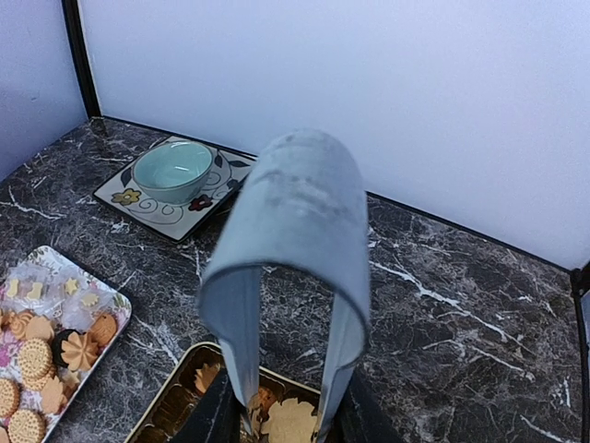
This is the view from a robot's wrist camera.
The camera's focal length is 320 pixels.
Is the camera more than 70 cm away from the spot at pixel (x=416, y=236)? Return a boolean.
false

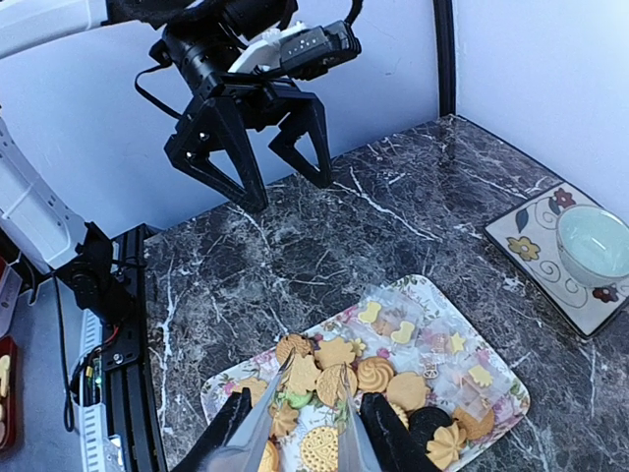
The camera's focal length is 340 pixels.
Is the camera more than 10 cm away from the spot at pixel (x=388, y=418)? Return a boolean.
false

